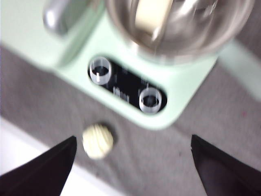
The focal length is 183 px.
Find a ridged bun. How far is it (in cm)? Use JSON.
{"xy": [98, 141], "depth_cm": 32.3}
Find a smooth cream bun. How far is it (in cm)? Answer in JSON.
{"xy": [151, 12], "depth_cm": 21.4}
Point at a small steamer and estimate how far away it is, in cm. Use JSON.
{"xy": [179, 24], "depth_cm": 23.6}
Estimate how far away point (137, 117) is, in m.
0.286
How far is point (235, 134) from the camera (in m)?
0.328
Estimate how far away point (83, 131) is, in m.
0.352
